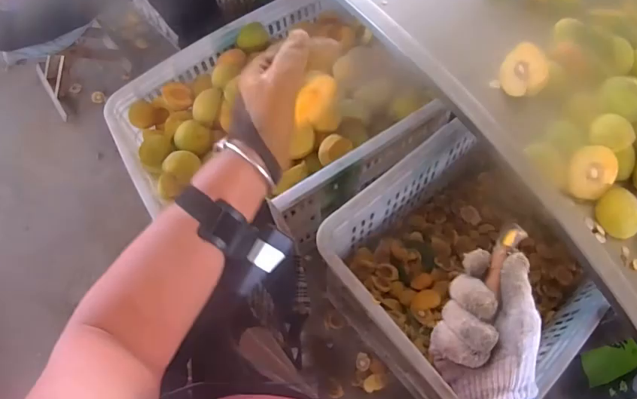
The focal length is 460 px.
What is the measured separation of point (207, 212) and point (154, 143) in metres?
0.389

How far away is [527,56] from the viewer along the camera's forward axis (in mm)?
525

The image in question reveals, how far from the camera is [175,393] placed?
43.2cm

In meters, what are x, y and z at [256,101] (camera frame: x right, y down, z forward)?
(-0.054, -0.086, 0.397)

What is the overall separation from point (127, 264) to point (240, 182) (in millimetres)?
118

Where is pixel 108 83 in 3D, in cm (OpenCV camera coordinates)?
(-53.8, -30.5, 107.8)

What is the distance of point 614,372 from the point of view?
62.7 centimetres

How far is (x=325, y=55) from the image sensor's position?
1.505ft

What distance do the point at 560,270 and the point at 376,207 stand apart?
39.6 cm

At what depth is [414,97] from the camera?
743 mm

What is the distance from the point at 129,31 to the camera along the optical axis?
1156mm

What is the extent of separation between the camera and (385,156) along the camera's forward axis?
2.493ft

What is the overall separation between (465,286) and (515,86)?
0.290 metres

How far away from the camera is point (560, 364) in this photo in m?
0.519

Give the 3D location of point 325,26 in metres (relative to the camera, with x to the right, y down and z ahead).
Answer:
(0.014, -0.333, 0.844)

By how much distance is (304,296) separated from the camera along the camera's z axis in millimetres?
540
